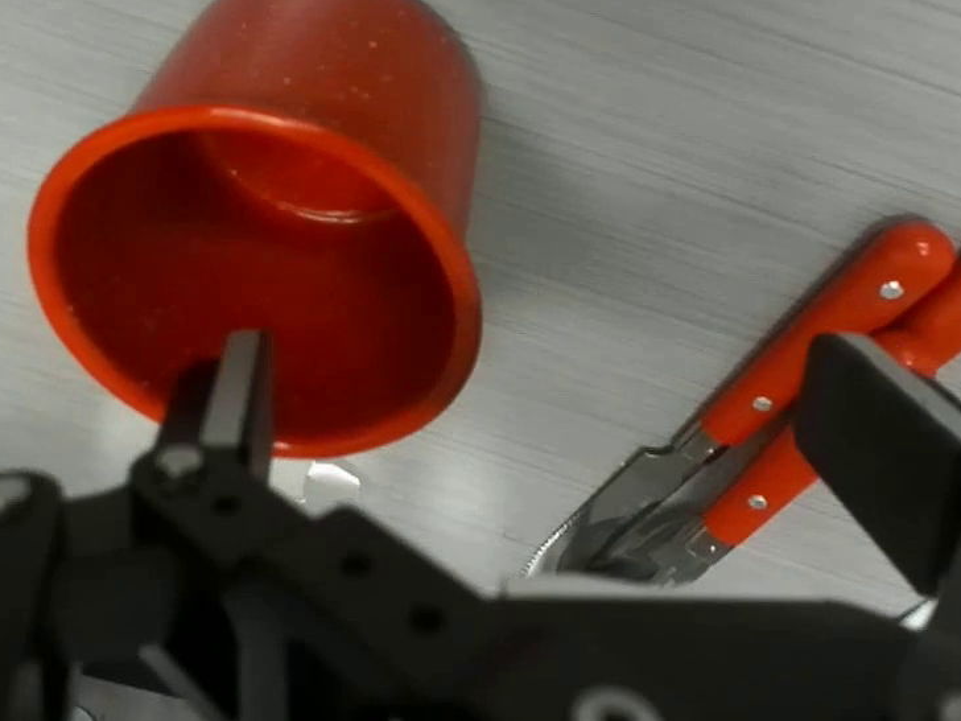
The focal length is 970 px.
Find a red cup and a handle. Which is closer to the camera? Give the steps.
Red cup: pixel (256, 207), depth ≈ 25.6 cm
Handle: pixel (902, 263), depth ≈ 22.9 cm
Comparison: 22.9 < 25.6
Closer to the camera: handle
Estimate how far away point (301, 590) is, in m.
0.088
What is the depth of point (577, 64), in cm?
22.8
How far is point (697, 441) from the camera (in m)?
0.286
